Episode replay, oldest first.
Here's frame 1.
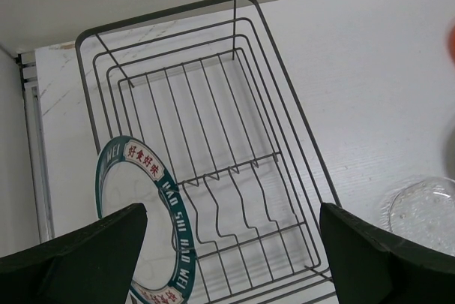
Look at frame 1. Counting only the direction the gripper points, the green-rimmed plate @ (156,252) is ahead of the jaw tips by 7.6 cm.
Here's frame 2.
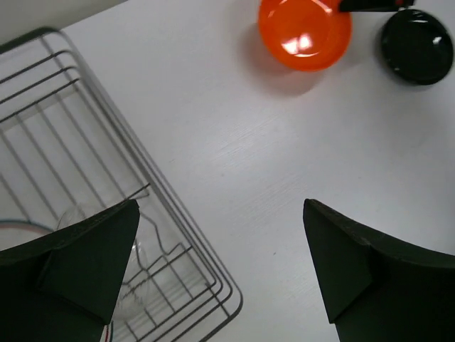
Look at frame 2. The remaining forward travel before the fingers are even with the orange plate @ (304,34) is 38.0 cm.
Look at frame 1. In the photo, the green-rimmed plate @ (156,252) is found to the left of the gripper.
